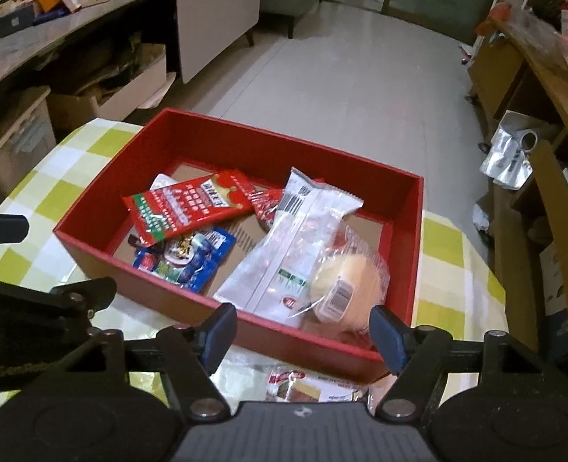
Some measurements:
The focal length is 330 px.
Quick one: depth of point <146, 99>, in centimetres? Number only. 67.7
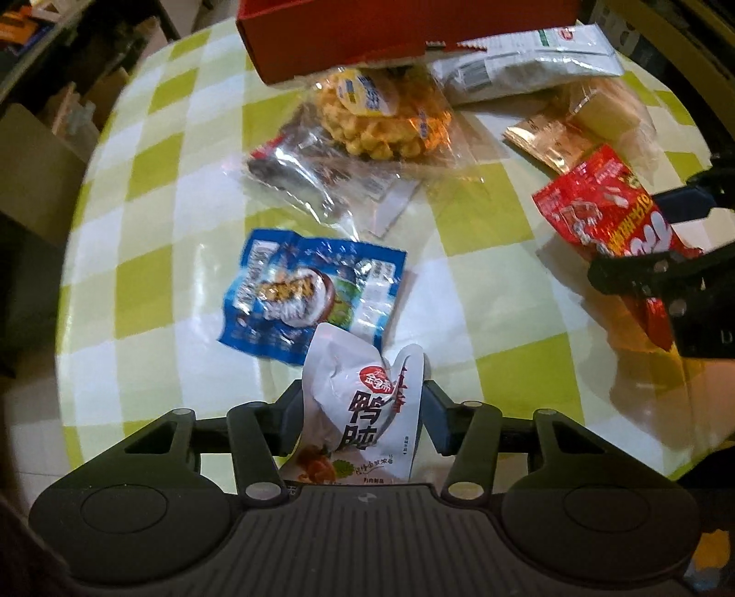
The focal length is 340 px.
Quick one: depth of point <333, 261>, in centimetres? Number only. 17.3
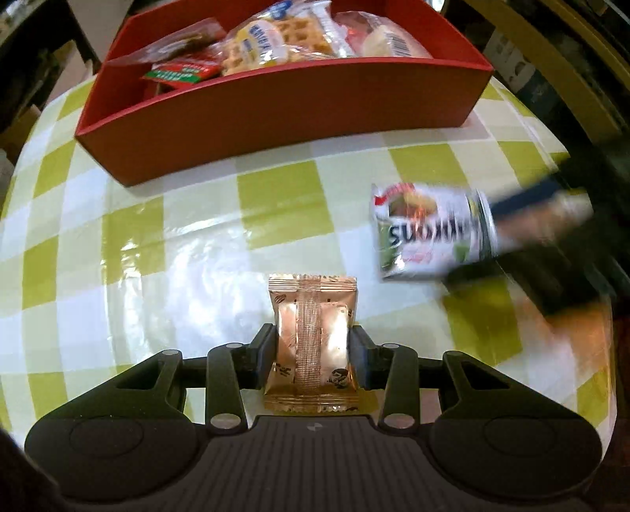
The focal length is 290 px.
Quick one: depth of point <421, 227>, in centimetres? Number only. 15.8
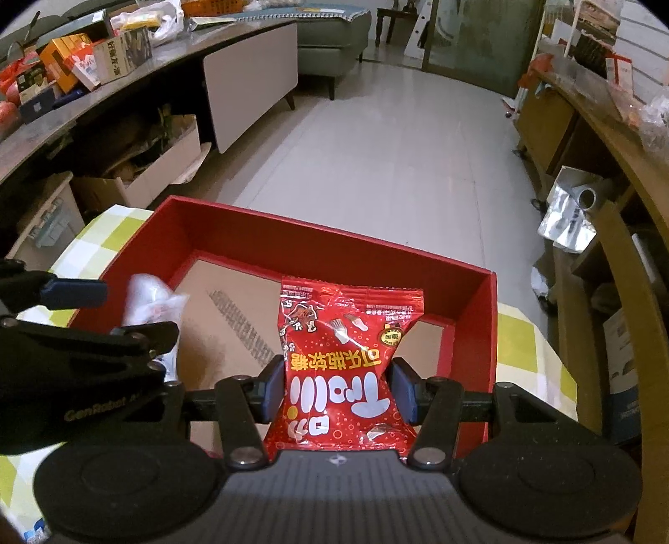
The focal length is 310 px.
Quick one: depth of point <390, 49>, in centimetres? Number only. 208.5
